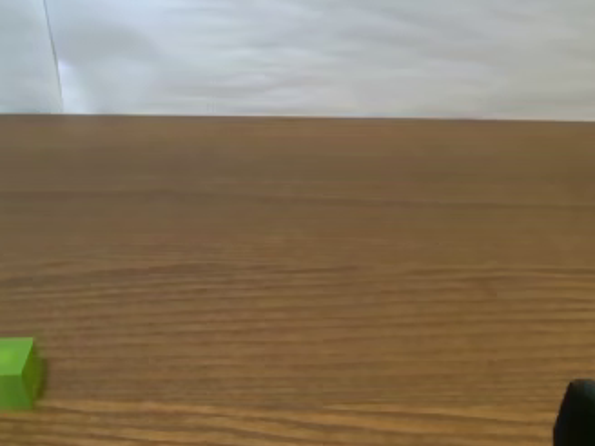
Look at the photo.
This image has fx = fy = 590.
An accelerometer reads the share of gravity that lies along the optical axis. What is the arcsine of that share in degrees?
~34 deg

